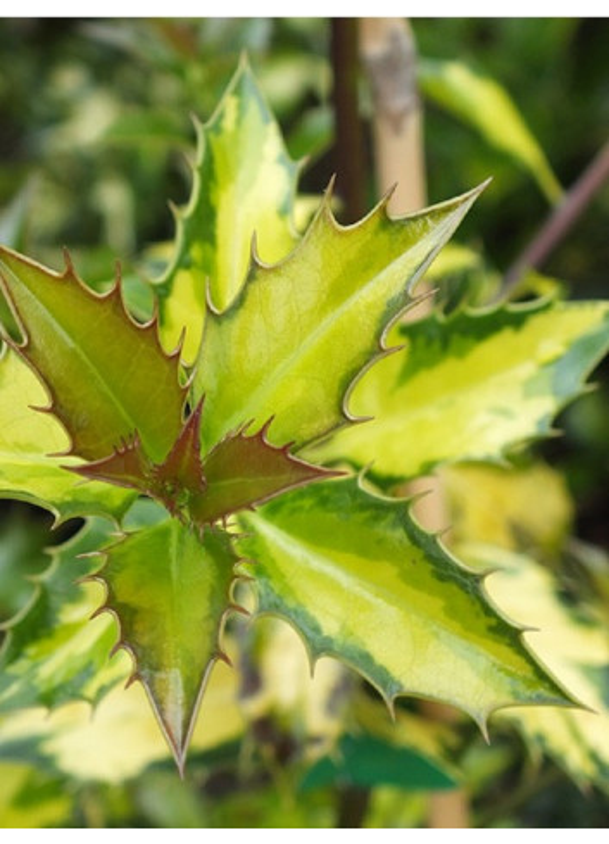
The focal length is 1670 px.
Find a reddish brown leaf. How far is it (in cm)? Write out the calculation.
Pixel: (249, 475)
Endpoints: (190, 503), (339, 472)
Size in the image = √((339 - 190)² + (503 - 472)²) = 152 px
True size ≈ 2.1 cm
Distance = focal length · true size / size in the image = 1670 · 2.1 / 152 = 23.1 cm
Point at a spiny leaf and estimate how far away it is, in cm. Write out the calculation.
Pixel: (389, 599)
Endpoints: (257, 513), (571, 703)
Size in the image = √((571 - 257)² + (703 - 513)²) = 367 px
True size ≈ 5.4 cm
Distance = focal length · true size / size in the image = 1670 · 5.4 / 367 = 24.6 cm
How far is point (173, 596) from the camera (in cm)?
23.6
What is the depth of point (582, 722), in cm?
35.4
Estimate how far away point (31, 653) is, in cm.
28.2
